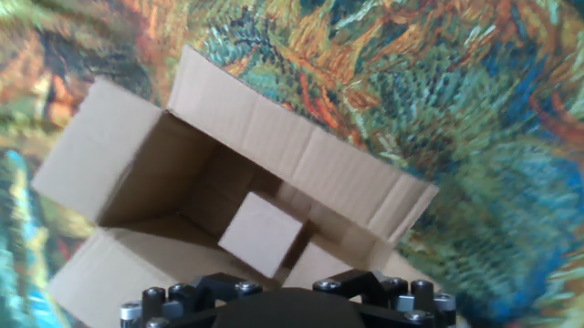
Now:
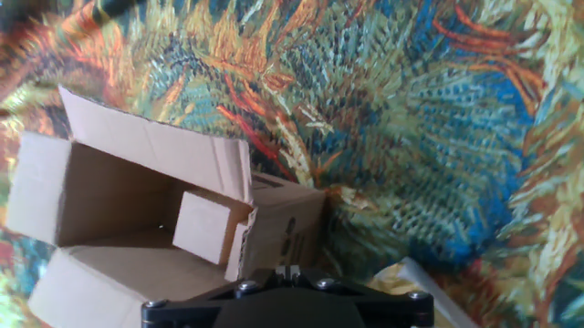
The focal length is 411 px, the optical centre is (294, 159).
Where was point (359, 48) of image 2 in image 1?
[455, 96]
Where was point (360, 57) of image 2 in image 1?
[454, 106]
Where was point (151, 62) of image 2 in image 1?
[210, 29]
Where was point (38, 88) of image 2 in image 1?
[39, 6]
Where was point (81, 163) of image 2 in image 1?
[161, 136]
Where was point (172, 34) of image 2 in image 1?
[246, 7]
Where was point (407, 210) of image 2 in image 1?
[461, 263]
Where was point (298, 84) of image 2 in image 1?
[383, 110]
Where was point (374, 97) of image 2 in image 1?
[458, 147]
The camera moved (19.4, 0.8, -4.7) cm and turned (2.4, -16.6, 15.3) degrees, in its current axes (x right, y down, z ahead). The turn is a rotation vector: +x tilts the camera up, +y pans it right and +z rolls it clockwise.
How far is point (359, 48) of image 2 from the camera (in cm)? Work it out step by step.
Match in image 1: (455, 96)
Lens distortion: small
Corrected for the turn = (455, 96) rotated by (-2.4, 16.6, -15.3) degrees = (585, 40)
Disparity in x = 585 - 359 = 226 px
Pixels from centre = 585 - 294 = 291 px
Depth = (focal length × move right - pixels from centre × move ahead) / disparity = (411 × 19.4 - 291 × (-4.7)) / 226 = (7973.4 - (-1367.7)) / 226 = 9341.1 / 226 = 41.3 cm
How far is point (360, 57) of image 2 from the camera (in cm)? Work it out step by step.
Match in image 1: (454, 106)
Lens distortion: small
Corrected for the turn = (454, 106) rotated by (-2.4, 16.6, -15.3) degrees = (588, 51)
Disparity in x = 588 - 360 = 228 px
Pixels from centre = 588 - 294 = 294 px
Depth = (focal length × move right - pixels from centre × move ahead) / disparity = (411 × 19.4 - 294 × (-4.7)) / 228 = (7973.4 - (-1381.8)) / 228 = 9355.2 / 228 = 41.0 cm
